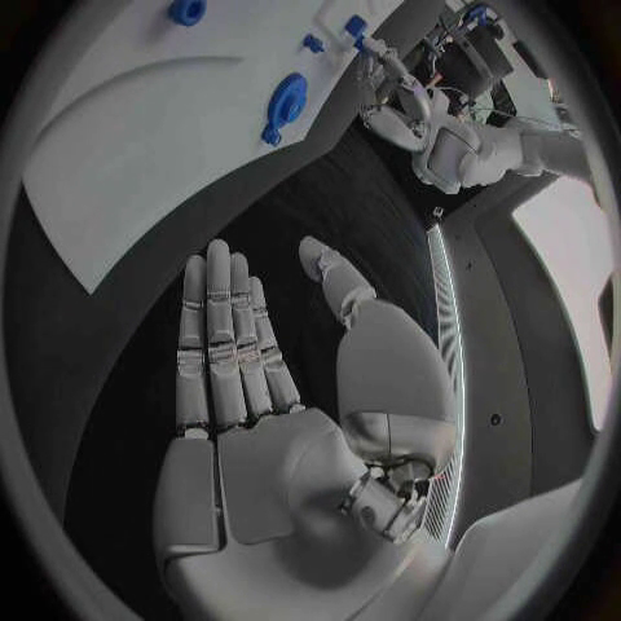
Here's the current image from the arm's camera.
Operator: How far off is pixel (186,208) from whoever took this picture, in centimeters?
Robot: 16.3 centimeters
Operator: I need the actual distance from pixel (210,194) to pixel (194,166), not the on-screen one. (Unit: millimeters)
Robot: 73 millimeters
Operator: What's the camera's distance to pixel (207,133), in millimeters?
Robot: 106 millimeters
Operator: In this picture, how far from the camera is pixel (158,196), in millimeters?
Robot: 103 millimeters
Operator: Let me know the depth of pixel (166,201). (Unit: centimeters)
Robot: 11.5 centimeters
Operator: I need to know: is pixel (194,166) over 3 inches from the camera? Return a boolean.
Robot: True
